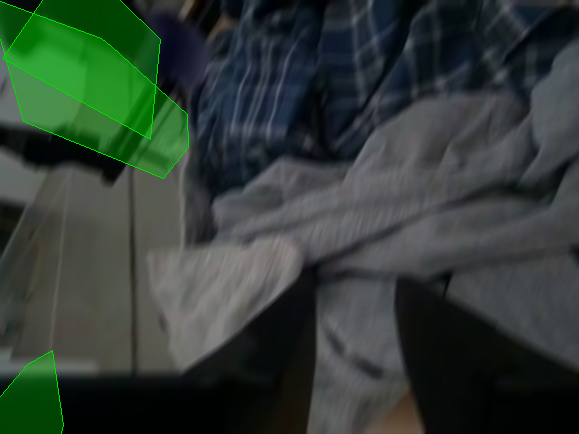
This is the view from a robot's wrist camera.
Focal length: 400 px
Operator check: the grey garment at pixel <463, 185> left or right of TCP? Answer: right
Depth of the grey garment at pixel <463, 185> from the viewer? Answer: 18.2 centimeters
